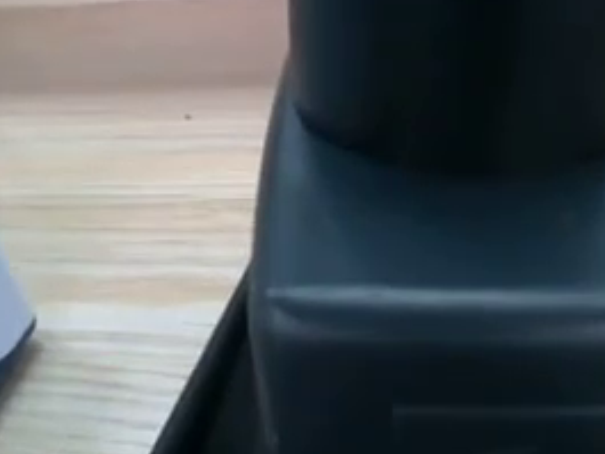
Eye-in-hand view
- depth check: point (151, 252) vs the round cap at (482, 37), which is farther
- Out of point (151, 252) and the round cap at (482, 37), the one further from the camera is point (151, 252).
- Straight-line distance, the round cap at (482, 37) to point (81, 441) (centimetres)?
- The Euclidean distance from the round cap at (482, 37) to point (81, 441) measures 15.6 cm.
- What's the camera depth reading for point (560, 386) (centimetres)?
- The z-distance from the camera to point (560, 386) is 5.3 cm.
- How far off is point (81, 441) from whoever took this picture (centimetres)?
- From the lens, point (81, 441) is about 18.1 cm away.
